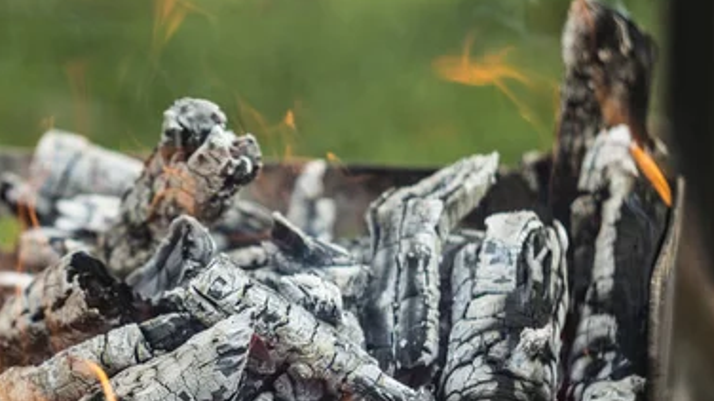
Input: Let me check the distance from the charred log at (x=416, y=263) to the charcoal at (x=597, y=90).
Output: 15.3 centimeters
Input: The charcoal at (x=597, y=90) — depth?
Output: 86.4 centimeters
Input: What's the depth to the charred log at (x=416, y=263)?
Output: 78.5 centimeters
